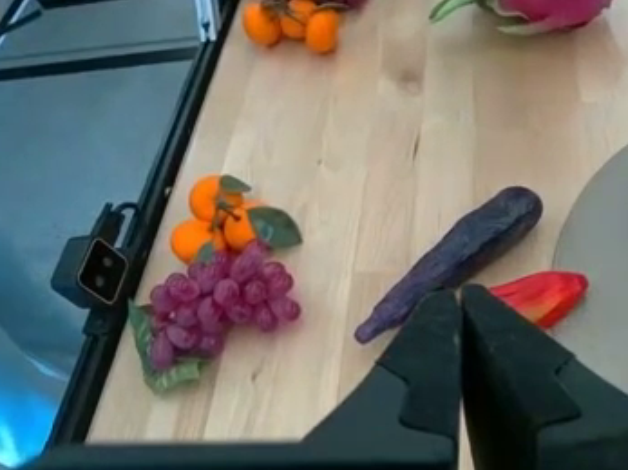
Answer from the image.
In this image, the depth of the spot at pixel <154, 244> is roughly 55.4 centimeters.
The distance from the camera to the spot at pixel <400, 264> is 45.6 centimeters.
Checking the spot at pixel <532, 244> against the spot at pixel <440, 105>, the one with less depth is the spot at pixel <532, 244>.
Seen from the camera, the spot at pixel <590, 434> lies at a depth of 5.4 centimeters.
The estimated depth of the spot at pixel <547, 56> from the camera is 52.6 centimeters.
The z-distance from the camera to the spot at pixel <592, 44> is 51.6 centimeters.
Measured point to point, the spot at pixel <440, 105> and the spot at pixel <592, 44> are 15.6 centimeters apart.
